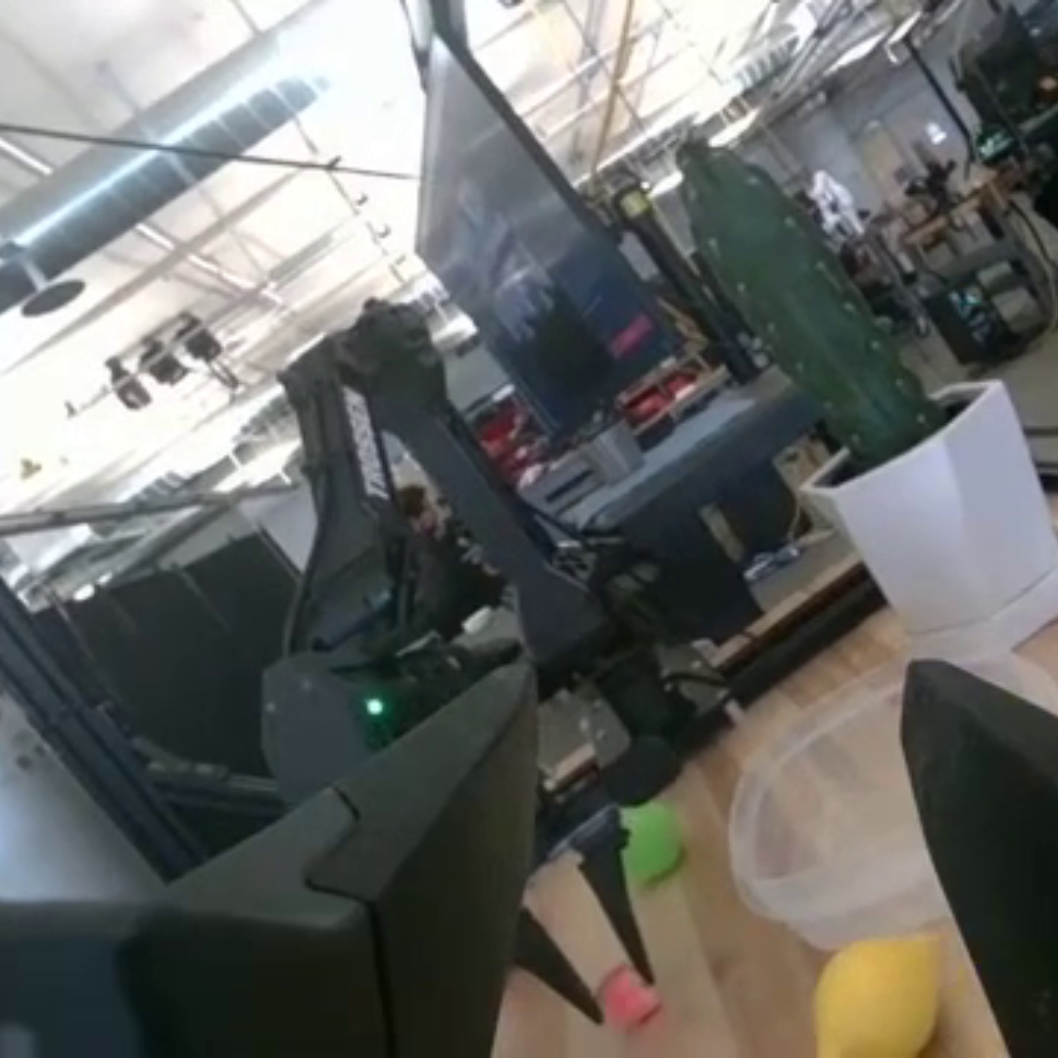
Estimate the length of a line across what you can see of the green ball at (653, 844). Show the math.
True span ≈ 4.9 cm
Opposite edges: (651, 803), (655, 879)
Apparent span = √((655 − 651)² + (879 − 803)²) = 76 px
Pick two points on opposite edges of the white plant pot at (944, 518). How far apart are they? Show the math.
True span ≈ 13.8 cm
Opposite edges: (909, 452), (1025, 639)
Apparent span = √((1025 − 909)² + (639 − 452)²) = 220 px
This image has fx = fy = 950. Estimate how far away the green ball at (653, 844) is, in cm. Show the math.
Depth = focal length × true span ÷ apparent span = 950 × 4.9 ÷ 76 = 61.2 cm
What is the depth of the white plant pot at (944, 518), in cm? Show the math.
Depth = focal length × true span ÷ apparent span = 950 × 13.8 ÷ 220 = 59.6 cm
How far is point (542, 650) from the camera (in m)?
0.736
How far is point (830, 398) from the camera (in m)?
0.601
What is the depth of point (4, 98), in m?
3.489
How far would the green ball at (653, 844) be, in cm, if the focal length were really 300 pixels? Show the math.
Depth = focal length × true span ÷ apparent span = 300 × 4.9 ÷ 76 = 19.3 cm
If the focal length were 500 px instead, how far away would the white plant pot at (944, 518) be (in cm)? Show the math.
Depth = focal length × true span ÷ apparent span = 500 × 13.8 ÷ 220 = 31.4 cm
